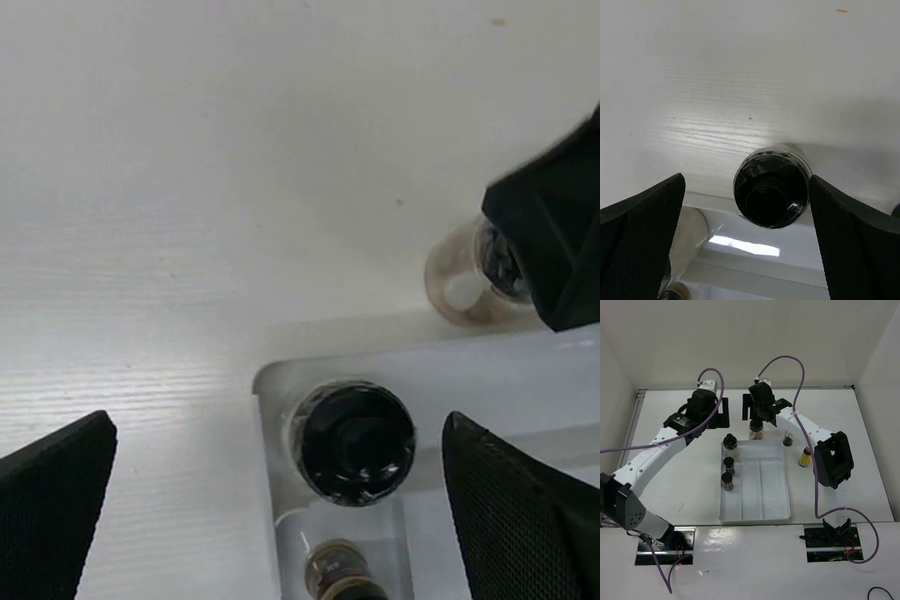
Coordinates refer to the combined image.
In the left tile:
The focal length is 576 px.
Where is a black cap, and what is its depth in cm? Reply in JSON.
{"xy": [356, 441], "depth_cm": 22.7}
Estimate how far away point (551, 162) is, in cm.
19.5
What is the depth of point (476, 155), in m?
0.393
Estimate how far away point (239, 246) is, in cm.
37.4
